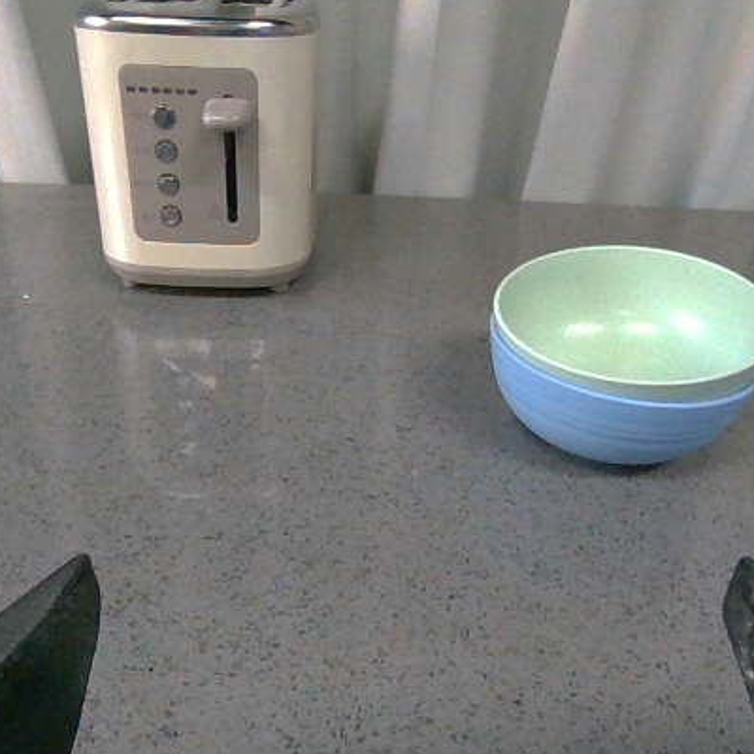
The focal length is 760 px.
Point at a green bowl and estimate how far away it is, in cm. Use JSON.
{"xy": [630, 321], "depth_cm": 43.9}
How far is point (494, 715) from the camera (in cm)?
25.8
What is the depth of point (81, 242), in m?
0.637
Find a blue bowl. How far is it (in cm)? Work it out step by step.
Pixel: (585, 423)
Edges: (497, 379), (726, 426)
Span in the image = sqrt((726 - 497)^2 + (426 - 379)^2) = 234 px
Actual span: about 10.9 cm
Depth = focal length * actual span / span in the image = 760 * 10.9 / 234 = 35.4 cm
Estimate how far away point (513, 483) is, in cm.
36.8
